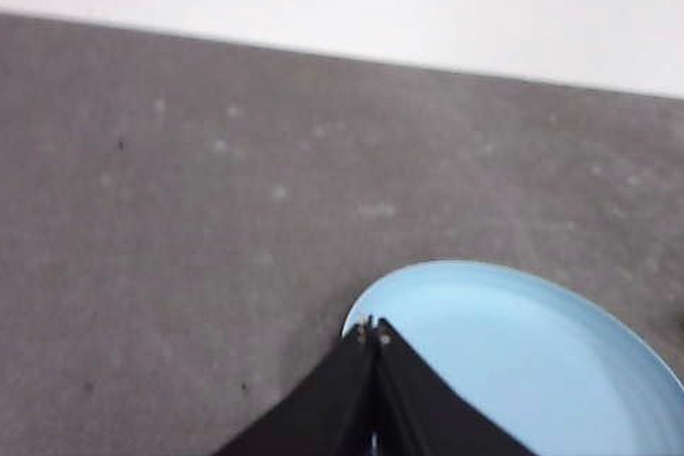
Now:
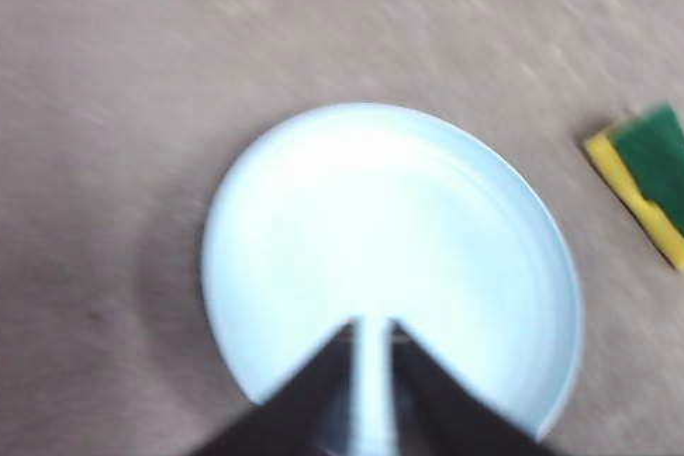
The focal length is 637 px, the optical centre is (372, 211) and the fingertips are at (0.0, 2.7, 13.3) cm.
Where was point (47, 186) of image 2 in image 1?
[222, 297]
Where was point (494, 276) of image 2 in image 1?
[613, 415]
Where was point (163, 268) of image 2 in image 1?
[303, 364]
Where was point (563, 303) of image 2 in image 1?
out of view
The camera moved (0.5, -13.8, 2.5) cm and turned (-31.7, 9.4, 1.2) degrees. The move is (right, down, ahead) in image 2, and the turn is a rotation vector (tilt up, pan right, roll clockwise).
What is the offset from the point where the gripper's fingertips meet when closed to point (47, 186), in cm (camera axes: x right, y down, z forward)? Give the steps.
In image 1: (222, 297)
Lens distortion: small
Corrected for the turn = (222, 297) rotated by (31.7, -9.4, -1.2) degrees = (83, -74)
Parallax in y = -74 − 186 = -260 px
Pixels from centre = -74 − 211 = -285 px
Depth = (focal length × move down − pixels from centre × move ahead) / parallax = (637 × (-13.8) − (-285) × 2.5) / (-260) = (-8790.6 − (-712.5)) / (-260) = -8078.1 / (-260) = 31.1 cm
Right of the camera = (x − centre x) × depth / focal length = (47 − 372) × 31.1 / 637 = -15.9 cm
Down from the camera = (y − centre y) × depth / focal length = (186 − 211) × 31.1 / 637 = -1.2 cm
From the fingertips = (right, down, depth) − fingertips = (-15.9, -1.2, 31.1) − (0.0, 2.7, 13.3) = (-15.9, -3.9, 17.8) cm
If I closed now, would that point be between the fingertips? no
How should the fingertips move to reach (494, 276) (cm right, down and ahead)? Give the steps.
In image 1: (613, 415)
Lens distortion: small
Corrected for the turn = (613, 415) rotated by (31.7, -9.4, -1.2) degrees = (495, 47)
Parallax in y = 47 − 276 = -229 px
Pixels from centre = 47 − 211 = -164 px
Depth = (focal length × move down − pixels from centre × move ahead) / parallax = (637 × (-13.8) − (-164) × 2.5) / (-229) = (-8790.6 − (-410)) / (-229) = -8380.6 / (-229) = 36.6 cm
Right of the camera = (x − centre x) × depth / focal length = (494 − 372) × 36.6 / 637 = 7.0 cm
Down from the camera = (y − centre y) × depth / focal length = (276 − 211) × 36.6 / 637 = 3.7 cm
From the fingertips = (right, down, depth) − fingertips = (7.0, 3.7, 36.6) − (0.0, 2.7, 13.3) = (7.0, 1.0, 23.3) cm
If I closed now, would that point be between the fingertips? no
